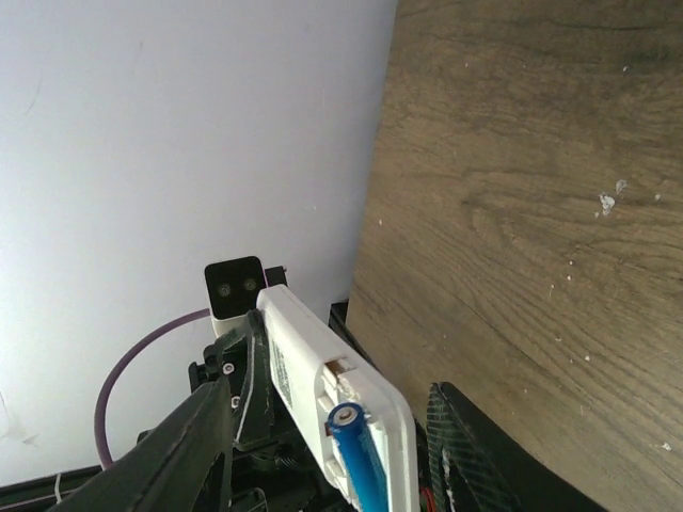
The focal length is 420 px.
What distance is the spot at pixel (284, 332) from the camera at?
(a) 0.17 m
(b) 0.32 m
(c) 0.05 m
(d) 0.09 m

(a)

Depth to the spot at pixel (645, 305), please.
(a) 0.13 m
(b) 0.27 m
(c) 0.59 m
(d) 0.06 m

(b)

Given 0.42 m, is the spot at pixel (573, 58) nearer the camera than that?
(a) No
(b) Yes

(b)

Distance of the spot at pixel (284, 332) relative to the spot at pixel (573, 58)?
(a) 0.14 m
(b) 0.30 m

(b)

